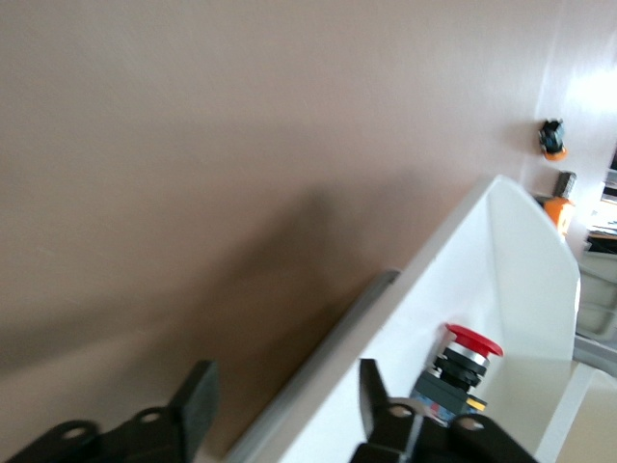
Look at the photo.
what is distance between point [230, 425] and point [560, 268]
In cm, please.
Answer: 31.9 cm
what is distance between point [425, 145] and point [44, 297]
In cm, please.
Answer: 40.1 cm
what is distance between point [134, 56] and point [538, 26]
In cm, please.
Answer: 60.9 cm
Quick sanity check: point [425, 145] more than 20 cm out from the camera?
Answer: Yes
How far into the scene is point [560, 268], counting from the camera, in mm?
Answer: 287 mm
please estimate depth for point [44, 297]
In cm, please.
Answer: 22.0 cm
